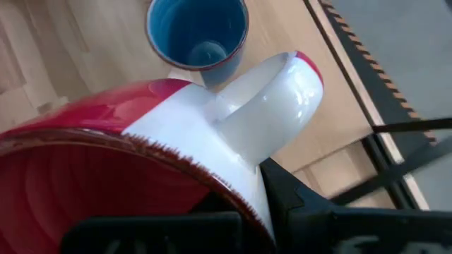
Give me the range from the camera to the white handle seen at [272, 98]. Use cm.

7.1

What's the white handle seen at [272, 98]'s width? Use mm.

41

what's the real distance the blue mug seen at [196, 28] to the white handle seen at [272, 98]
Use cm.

20.5

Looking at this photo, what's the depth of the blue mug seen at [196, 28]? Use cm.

24.5

